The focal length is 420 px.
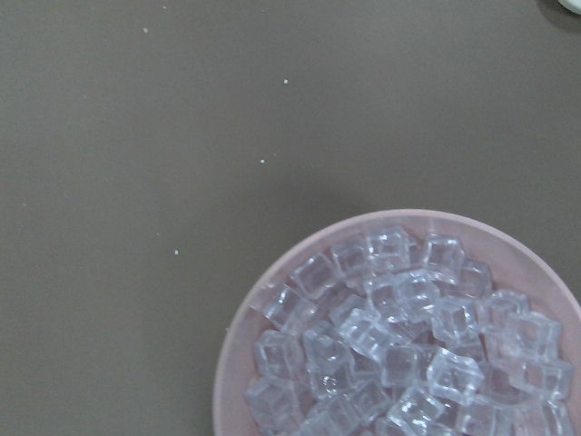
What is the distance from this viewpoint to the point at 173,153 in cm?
32.2

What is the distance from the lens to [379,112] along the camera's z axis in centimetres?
32.1

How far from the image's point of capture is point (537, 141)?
0.32 meters

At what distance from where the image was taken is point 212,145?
1.056 ft

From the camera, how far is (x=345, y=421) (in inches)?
10.12

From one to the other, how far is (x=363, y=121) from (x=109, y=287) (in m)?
0.23

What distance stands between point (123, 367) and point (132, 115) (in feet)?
0.62

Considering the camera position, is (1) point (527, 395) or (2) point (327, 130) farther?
(2) point (327, 130)

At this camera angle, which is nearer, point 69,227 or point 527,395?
point 527,395

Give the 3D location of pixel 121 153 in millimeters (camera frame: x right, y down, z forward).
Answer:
(-130, -51, 323)

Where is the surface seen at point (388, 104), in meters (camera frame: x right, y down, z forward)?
(0.075, -0.088, 0.321)

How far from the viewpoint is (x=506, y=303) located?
24.6 centimetres

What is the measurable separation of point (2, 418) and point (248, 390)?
0.21 meters

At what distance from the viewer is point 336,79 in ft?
1.06

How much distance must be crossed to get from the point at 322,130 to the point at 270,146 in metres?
0.04

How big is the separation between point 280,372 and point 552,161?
252 millimetres

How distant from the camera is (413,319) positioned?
0.26 metres

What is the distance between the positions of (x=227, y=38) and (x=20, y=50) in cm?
16.4

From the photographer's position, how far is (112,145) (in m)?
0.32

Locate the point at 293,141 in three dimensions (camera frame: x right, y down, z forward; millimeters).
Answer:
(2, -60, 321)

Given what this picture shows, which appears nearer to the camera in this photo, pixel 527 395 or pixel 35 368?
pixel 527 395
